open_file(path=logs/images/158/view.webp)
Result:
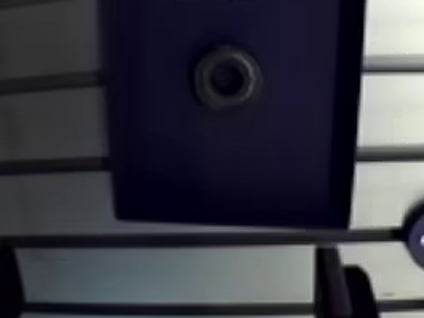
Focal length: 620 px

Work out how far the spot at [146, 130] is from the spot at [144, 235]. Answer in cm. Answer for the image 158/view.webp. 7.1
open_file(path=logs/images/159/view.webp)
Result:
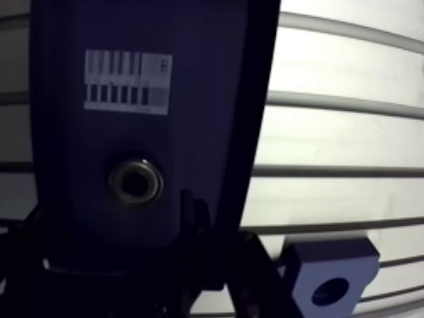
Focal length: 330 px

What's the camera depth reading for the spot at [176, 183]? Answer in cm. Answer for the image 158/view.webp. 34.0
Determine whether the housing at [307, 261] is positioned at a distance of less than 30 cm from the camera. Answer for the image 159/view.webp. Yes.
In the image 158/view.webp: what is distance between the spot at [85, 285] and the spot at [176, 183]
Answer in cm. 10.1
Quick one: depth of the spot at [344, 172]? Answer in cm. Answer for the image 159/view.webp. 23.0
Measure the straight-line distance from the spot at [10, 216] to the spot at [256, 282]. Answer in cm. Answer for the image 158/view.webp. 16.0
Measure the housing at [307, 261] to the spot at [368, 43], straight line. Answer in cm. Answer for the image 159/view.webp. 16.1
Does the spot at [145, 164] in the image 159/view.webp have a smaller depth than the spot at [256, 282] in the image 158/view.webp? Yes.
